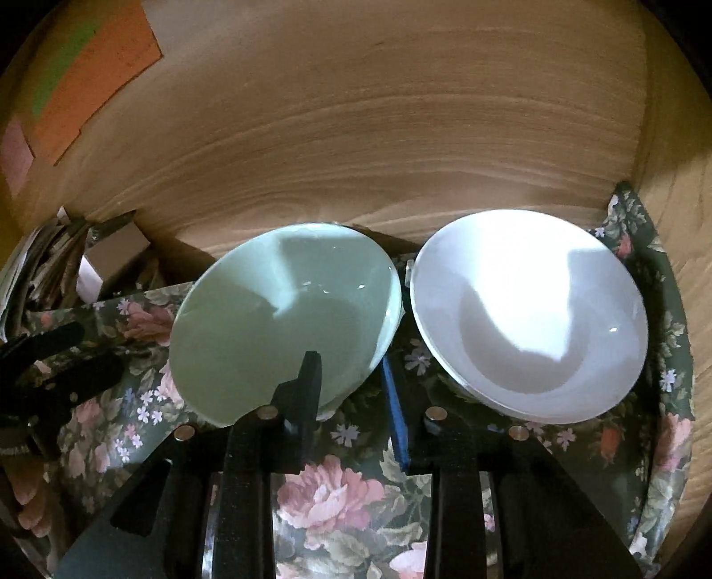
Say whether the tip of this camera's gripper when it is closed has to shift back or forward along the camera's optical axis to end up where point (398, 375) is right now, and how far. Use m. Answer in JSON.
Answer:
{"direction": "back", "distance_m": 0.032}

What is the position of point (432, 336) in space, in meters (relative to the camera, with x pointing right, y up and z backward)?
(0.038, -0.018, -0.120)

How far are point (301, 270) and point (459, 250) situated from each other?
0.364 ft

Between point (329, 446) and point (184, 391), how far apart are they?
85 mm

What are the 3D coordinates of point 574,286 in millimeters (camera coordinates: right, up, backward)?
(150, 6, -138)

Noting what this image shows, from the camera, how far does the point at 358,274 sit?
0.176 metres

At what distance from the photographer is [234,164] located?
16.4 centimetres

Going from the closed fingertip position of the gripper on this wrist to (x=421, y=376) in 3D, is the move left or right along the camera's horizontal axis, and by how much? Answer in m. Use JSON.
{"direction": "right", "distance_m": 0.042}

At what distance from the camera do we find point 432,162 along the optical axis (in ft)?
0.506

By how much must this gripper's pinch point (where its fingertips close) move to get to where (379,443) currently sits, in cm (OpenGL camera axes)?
(1.5, -4.2, -0.2)

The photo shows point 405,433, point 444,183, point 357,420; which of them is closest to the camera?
point 405,433

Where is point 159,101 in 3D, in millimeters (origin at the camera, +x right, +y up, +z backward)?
(-128, 132, -118)

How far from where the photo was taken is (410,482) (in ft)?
0.373

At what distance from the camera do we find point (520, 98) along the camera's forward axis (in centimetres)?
10.6

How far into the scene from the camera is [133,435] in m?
0.153

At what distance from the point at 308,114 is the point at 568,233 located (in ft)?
0.604

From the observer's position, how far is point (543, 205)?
16.0cm

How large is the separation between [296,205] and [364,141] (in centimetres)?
7.0

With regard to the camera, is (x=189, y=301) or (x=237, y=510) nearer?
(x=237, y=510)

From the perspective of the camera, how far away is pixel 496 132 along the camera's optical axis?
128 mm

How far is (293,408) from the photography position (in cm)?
8.0

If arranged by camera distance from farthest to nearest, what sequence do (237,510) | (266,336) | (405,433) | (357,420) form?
(266,336) → (357,420) → (405,433) → (237,510)

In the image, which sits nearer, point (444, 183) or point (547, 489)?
point (547, 489)

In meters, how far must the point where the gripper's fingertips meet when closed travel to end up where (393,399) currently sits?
0.044

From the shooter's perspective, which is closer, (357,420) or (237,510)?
(237,510)

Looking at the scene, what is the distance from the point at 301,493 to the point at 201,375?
0.090 meters

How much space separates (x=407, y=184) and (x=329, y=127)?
2.47 inches
